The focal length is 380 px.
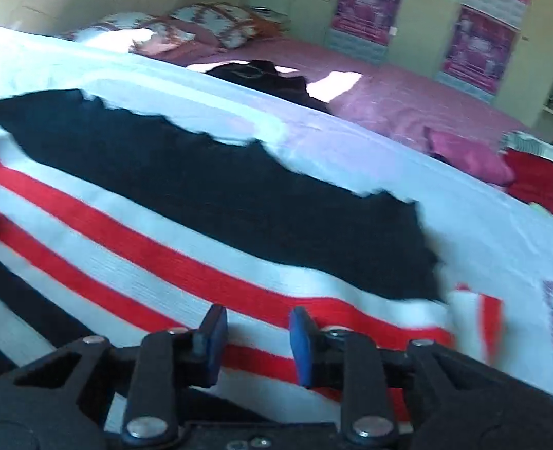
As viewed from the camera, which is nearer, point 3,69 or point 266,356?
point 266,356

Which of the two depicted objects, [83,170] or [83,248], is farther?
[83,170]

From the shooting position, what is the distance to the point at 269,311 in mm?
166

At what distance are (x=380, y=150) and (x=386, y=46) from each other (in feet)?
7.16

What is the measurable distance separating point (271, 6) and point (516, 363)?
2.60 meters

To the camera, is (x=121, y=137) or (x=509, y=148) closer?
(x=121, y=137)

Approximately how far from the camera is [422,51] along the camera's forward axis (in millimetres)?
2090

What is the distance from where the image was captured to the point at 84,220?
0.593ft

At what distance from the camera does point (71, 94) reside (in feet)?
0.99

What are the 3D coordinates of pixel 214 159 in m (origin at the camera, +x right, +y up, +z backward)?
(-0.044, 0.047, -0.270)

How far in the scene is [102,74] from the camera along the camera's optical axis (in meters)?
0.38

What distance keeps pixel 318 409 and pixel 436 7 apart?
7.952 ft

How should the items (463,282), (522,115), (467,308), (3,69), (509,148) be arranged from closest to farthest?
(467,308) < (463,282) < (3,69) < (509,148) < (522,115)

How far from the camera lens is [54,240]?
168mm

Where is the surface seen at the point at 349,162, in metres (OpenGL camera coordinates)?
(0.062, 0.053, -0.318)

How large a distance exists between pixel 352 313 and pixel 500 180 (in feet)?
3.13

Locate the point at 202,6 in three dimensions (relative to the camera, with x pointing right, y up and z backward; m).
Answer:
(-0.342, 1.039, -1.591)

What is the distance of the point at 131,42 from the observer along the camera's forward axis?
1038 mm

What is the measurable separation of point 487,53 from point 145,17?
1.94 metres

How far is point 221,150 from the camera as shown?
11.01 inches

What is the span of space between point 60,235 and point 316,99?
1.04 metres

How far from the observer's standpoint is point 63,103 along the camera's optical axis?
28.9cm

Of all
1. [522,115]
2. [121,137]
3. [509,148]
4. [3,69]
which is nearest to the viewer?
[121,137]
